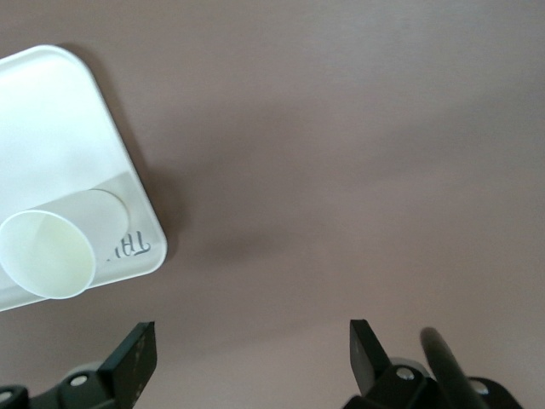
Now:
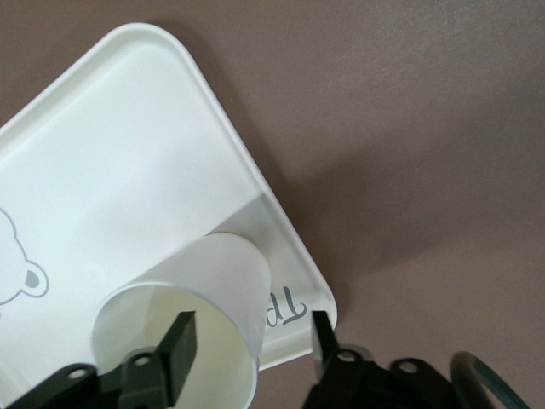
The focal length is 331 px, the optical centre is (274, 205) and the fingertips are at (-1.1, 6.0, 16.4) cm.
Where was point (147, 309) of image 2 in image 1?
[37, 228]
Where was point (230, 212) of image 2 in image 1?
[105, 178]
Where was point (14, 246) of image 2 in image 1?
out of view
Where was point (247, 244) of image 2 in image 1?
[114, 200]
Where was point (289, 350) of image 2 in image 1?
[135, 271]
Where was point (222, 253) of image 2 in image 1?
[95, 203]
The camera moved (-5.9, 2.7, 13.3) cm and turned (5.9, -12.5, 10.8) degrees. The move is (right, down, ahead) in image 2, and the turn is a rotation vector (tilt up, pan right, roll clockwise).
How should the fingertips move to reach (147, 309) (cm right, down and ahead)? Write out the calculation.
Match in image 1: (37, 228)
Lens distortion: small, but the point shifts too little to triangulate reliably
Depth by eye ≈ 17.0 cm
Right of the camera = (x − centre x) × depth / focal length = (147 − 274) × 17.0 / 331 = -6.5 cm
Down from the camera = (y − centre y) × depth / focal length = (309 − 205) × 17.0 / 331 = 5.3 cm
From the fingertips = (right, down, depth) − fingertips = (-6.5, 5.3, 17.0) − (-1.1, 6.0, 16.4) = (-5.4, -0.7, 0.6) cm
Would closing now pinch that exact spot? no
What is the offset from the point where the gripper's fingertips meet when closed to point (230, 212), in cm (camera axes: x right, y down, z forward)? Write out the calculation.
Match in image 1: (105, 178)
Lens distortion: small
Without the rotation = (105, 178) rotated by (-5.9, 12.5, -10.8) degrees = (189, 236)
Shift in x = 189 − 230 = -41 px
Pixels from centre = 189 − 274 = -85 px
Depth = (focal length × move right − pixels from centre × move ahead) / shift = (331 × (-5.9) − (-85) × 13.3) / (-41) = (-1952.9 − (-1130.5)) / (-41) = -822.4 / (-41) = 20.1 cm
Right of the camera = (x − centre x) × depth / focal length = (230 − 274) × 20.1 / 331 = -2.7 cm
Down from the camera = (y − centre y) × depth / focal length = (212 − 205) × 20.1 / 331 = 0.4 cm
From the fingertips = (right, down, depth) − fingertips = (-2.7, 0.4, 20.1) − (-1.1, 6.0, 16.4) = (-1.6, -5.6, 3.7) cm
Would closing now pinch that exact spot? no
